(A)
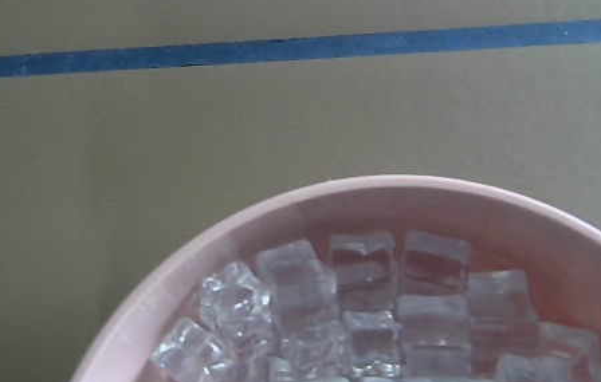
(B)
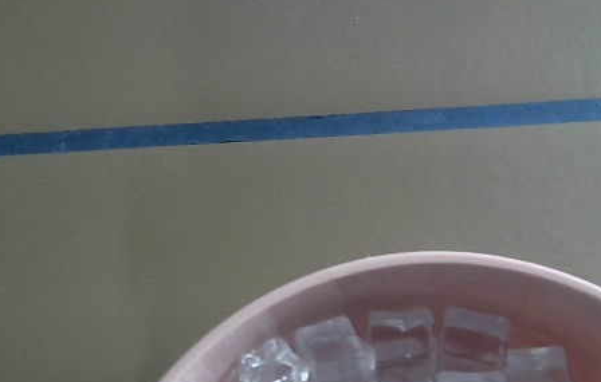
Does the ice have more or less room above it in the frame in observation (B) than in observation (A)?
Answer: more
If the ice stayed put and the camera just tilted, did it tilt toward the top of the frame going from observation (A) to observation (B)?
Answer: yes
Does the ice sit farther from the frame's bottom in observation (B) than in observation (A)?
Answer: no
